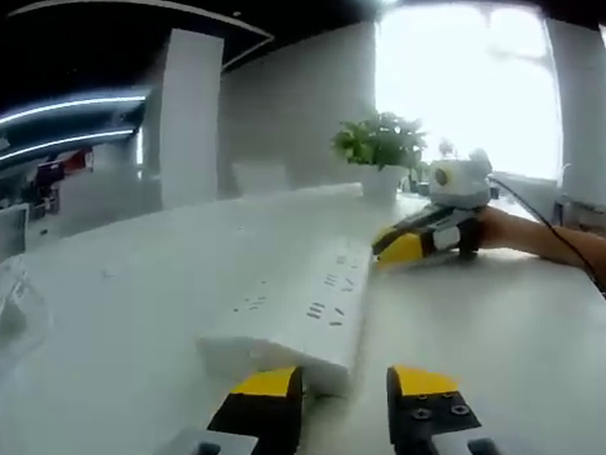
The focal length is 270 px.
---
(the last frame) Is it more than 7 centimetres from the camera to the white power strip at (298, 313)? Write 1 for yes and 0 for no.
1
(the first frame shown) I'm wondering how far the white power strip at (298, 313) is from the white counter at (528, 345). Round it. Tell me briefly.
18 centimetres or so.
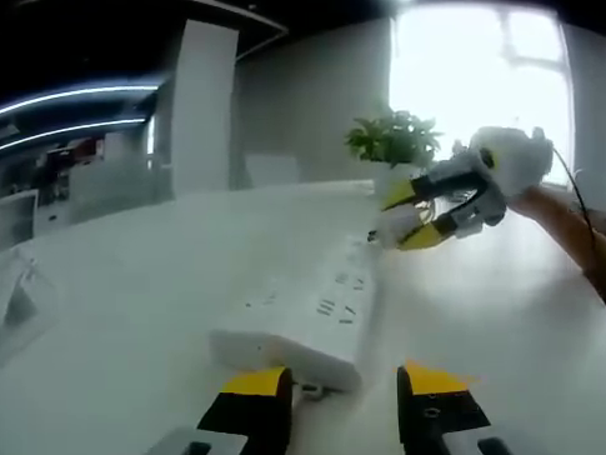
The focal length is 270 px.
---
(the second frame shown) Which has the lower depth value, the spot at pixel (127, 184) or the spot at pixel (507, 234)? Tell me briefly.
That would be the spot at pixel (507, 234).
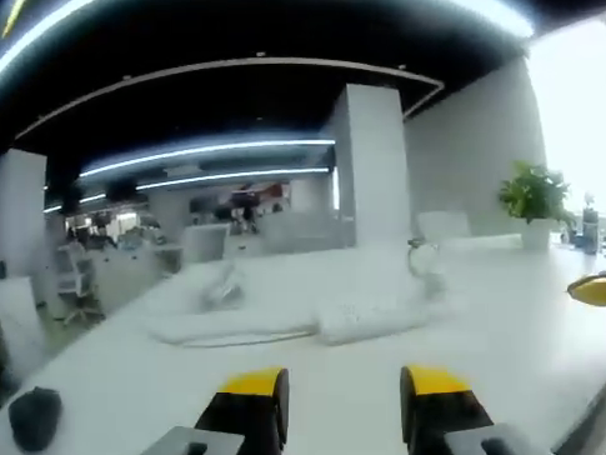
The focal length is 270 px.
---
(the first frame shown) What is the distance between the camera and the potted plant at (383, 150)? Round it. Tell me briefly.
Estimated at 85 centimetres.
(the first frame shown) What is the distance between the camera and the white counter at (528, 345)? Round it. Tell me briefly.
The depth is 13 centimetres.
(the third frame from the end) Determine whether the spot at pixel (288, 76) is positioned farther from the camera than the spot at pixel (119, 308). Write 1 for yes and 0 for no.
1
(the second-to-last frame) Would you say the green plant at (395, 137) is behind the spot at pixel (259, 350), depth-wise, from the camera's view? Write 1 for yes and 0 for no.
1
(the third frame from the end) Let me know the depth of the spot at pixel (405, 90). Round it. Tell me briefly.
Roughly 200 centimetres from the viewpoint.
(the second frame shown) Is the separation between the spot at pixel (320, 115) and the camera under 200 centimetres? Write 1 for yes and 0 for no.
0
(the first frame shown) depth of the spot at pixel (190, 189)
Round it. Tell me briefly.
About 253 centimetres.
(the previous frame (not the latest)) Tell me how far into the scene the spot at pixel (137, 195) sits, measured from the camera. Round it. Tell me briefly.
The spot at pixel (137, 195) sits about 90 centimetres away.
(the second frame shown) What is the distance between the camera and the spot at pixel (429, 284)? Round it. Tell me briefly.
The spot at pixel (429, 284) sits about 25 centimetres away.
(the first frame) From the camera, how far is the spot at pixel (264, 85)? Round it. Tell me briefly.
Approximately 282 centimetres.
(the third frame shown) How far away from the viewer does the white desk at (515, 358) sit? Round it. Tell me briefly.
19 centimetres, roughly.
